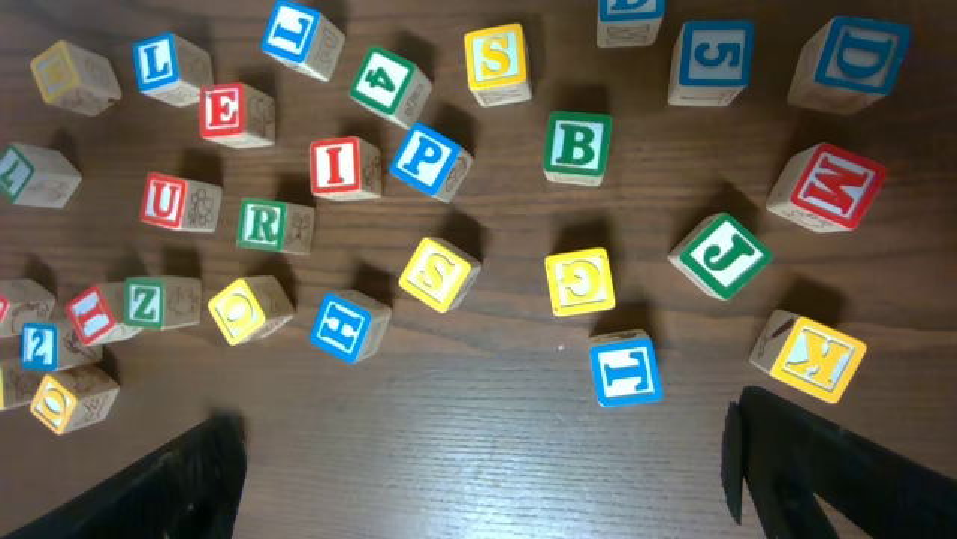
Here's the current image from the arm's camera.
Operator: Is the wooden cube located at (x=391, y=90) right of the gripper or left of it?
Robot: left
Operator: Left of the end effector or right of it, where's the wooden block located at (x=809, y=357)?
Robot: right
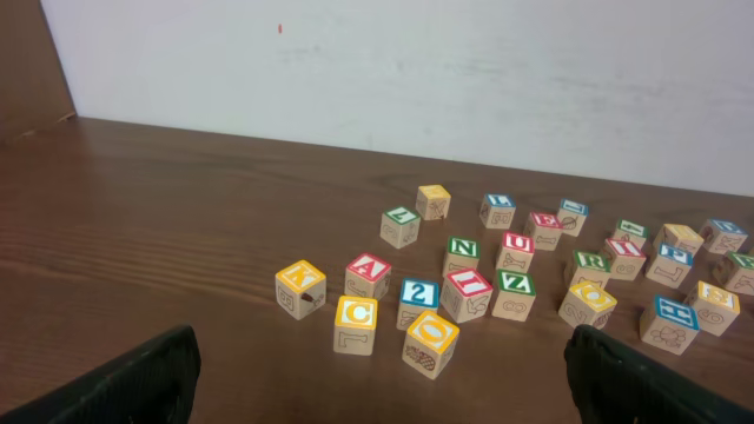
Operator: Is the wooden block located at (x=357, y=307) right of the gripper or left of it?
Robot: left
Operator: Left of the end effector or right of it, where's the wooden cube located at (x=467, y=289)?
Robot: right
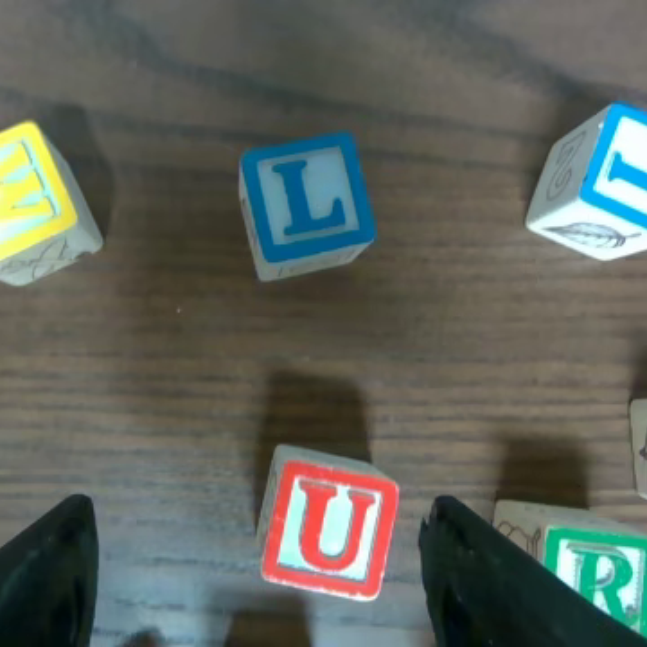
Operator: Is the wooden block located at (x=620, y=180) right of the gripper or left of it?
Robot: right
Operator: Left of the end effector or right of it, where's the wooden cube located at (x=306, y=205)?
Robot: right
